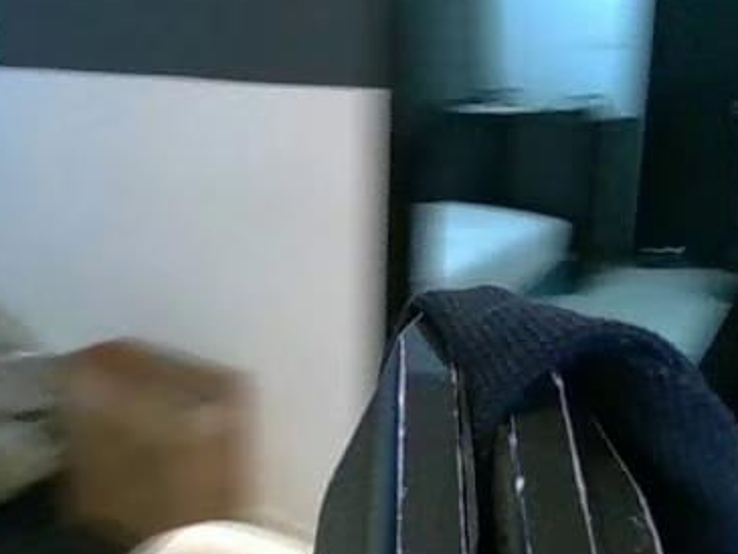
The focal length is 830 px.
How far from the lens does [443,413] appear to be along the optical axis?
0.259 ft

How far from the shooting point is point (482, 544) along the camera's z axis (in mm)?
71

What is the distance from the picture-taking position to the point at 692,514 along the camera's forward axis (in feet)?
0.254

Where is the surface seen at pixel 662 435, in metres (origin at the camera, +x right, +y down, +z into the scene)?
(0.028, 0.015, 0.080)

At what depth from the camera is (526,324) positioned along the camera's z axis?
0.279 feet

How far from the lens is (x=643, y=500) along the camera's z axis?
0.240 ft

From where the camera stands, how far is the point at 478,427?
78 millimetres

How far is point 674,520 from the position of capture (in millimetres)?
78

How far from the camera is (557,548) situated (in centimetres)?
6.7

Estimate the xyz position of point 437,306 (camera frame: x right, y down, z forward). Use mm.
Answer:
(8, 3, 91)

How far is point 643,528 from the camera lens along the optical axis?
0.070 m

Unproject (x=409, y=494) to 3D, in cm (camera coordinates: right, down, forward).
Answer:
(0.3, 1.9, 7.2)
